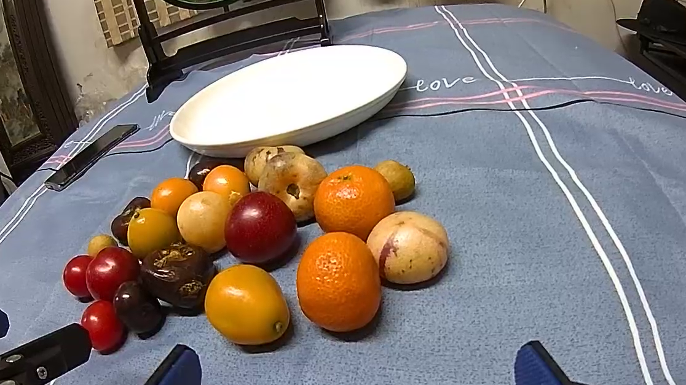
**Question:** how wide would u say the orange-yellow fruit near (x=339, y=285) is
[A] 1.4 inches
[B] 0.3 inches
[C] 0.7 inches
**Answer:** A

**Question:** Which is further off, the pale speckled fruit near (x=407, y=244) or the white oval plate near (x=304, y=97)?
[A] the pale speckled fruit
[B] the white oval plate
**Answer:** B

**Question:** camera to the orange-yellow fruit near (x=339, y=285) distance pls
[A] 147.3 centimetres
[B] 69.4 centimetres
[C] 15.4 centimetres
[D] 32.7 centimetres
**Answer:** C

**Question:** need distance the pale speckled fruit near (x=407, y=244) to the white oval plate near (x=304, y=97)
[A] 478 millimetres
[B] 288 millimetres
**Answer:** B

